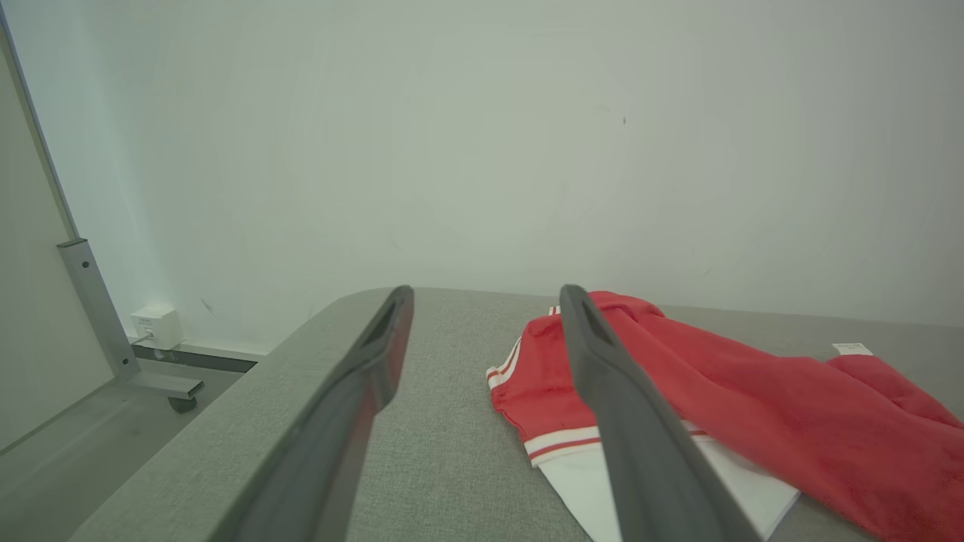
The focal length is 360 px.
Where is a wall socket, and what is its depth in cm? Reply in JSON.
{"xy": [157, 325], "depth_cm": 80.2}
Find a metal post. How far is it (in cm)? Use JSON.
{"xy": [99, 316], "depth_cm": 66.7}
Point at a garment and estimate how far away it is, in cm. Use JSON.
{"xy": [753, 407], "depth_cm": 25.7}
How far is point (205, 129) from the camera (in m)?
0.670
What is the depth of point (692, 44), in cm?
52.8
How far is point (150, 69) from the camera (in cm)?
64.5
